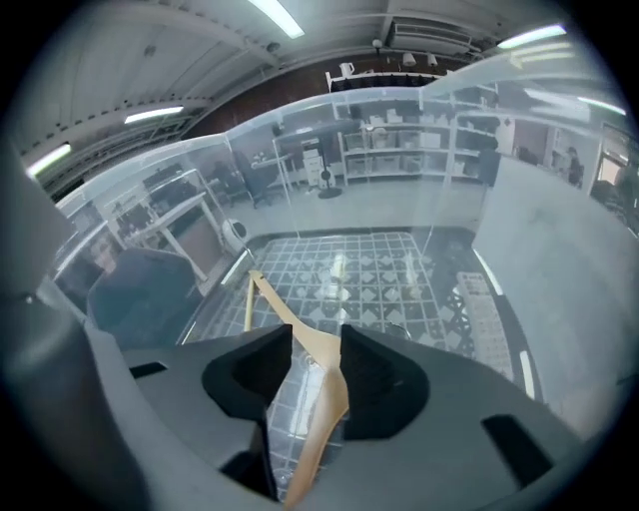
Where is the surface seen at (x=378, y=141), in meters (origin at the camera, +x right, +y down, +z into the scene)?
(0.105, -0.198, 0.224)

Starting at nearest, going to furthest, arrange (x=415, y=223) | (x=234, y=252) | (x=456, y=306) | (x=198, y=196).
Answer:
(x=456, y=306) < (x=198, y=196) < (x=415, y=223) < (x=234, y=252)

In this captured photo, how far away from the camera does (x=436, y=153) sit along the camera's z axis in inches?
6.95

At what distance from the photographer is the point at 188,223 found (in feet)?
0.699

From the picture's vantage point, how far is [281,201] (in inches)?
13.65

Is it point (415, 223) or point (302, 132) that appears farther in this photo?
point (415, 223)

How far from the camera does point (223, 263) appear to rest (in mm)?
305

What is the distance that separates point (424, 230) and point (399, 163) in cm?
13.7

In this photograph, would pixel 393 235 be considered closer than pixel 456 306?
No

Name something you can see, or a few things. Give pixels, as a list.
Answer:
- wooden hanger (326, 384)

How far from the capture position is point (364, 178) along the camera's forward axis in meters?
0.274

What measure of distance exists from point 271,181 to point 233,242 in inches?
6.69

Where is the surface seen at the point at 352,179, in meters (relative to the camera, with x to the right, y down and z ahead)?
(0.065, -0.146, 0.282)

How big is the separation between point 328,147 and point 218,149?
228 mm

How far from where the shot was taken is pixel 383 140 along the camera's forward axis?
22.0 cm

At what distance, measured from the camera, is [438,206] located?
0.206 meters

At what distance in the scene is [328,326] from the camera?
20.8cm

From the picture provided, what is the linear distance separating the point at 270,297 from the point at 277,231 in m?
0.209
